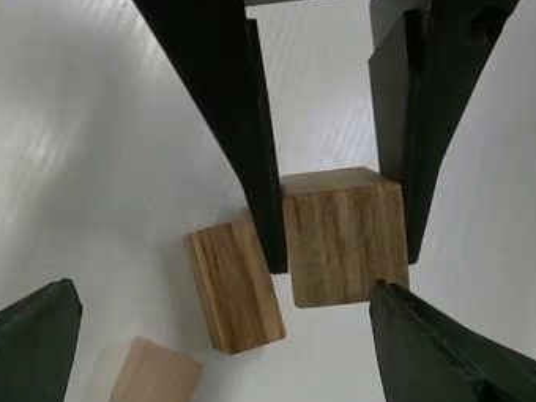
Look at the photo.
**Question:** If the cube at [158, 379] swapped spots with whatever lies at the centre of the frame, would the centre item head right or left?
**Answer:** left

**Question:** Is it false that the wood block at [344, 215] is closer to the camera than the cube at [158, 379]?
**Answer:** no

**Question:** Scanning this photo from top to bottom, which do you reach first, the wood block at [344, 215] or the cube at [158, 379]?
**Answer:** the wood block

**Question:** Which is horizontally closer to the image's left edge, the cube at [158, 379] or the wood block at [344, 215]?
**Answer:** the cube

